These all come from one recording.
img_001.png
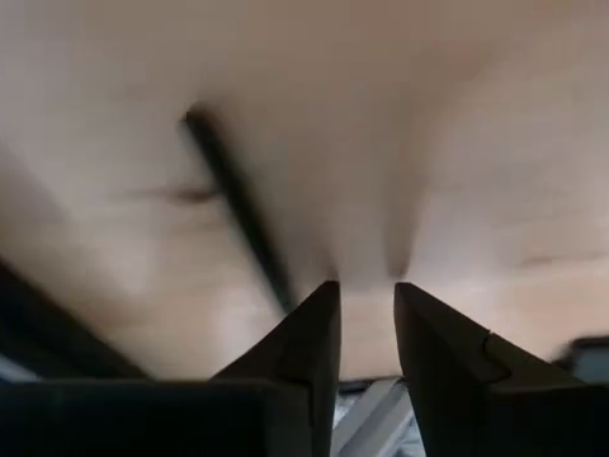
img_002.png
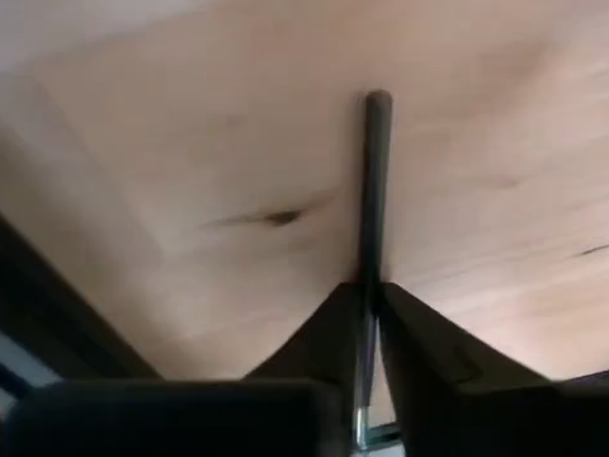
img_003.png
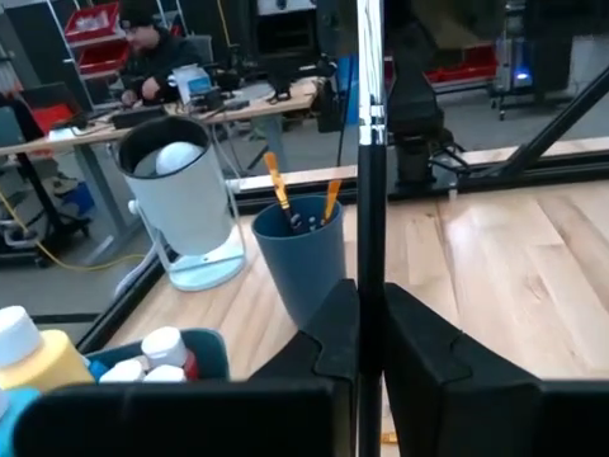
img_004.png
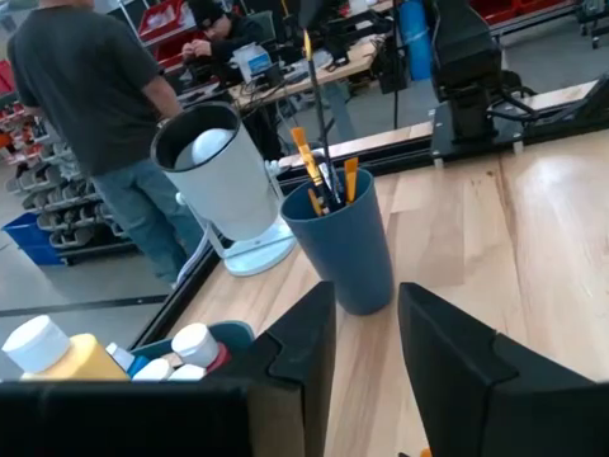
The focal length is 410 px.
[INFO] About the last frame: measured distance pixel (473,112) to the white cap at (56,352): 53.5 centimeters
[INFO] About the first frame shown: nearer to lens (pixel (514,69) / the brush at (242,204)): Pixel (514,69)
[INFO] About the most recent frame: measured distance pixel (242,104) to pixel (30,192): 189.0 centimeters
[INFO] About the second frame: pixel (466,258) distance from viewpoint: 9.7 centimeters
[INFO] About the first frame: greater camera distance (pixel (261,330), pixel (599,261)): Pixel (261,330)
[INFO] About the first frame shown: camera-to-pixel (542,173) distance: 8.3 centimeters
